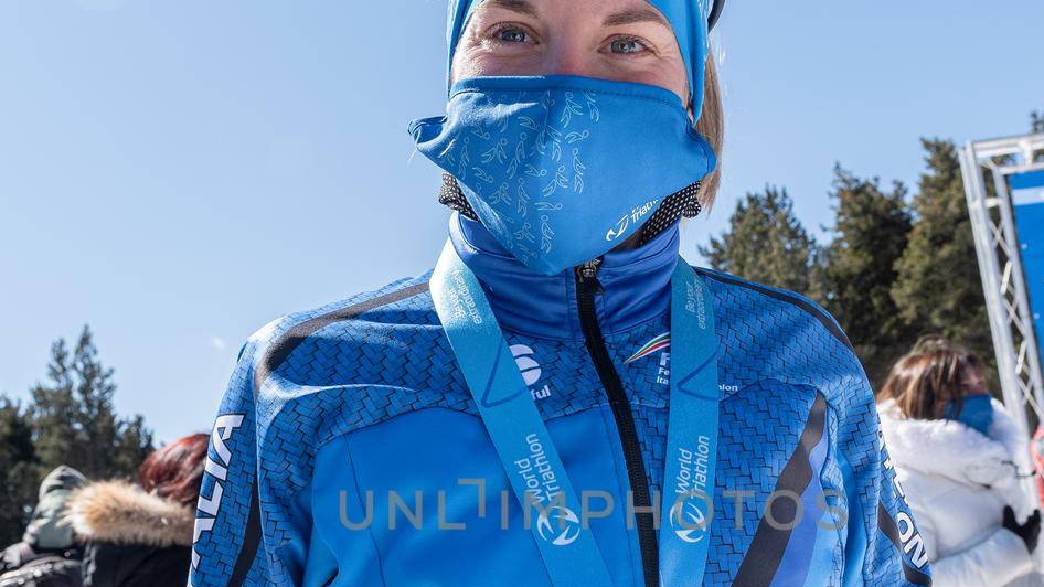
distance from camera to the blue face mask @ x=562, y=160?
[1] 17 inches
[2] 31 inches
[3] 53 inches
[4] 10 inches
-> 2
